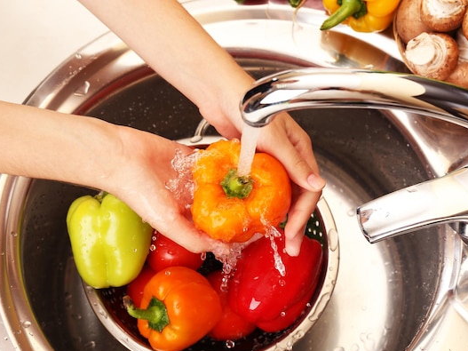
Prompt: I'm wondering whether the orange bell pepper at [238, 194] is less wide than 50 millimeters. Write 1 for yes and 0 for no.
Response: 0

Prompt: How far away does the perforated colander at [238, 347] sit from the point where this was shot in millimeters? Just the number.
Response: 815

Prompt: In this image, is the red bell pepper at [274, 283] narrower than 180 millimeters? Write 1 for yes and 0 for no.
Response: 1

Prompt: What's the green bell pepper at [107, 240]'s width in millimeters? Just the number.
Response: 73

